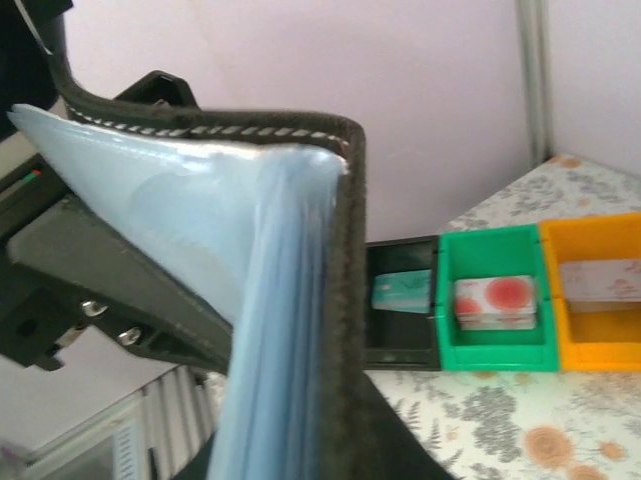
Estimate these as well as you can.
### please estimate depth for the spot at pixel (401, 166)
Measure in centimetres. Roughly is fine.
approx. 69 centimetres

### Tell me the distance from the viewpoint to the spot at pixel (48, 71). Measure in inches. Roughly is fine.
approx. 4 inches

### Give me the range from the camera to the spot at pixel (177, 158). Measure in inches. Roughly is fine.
approx. 3 inches

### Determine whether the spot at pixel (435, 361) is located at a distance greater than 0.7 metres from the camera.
no

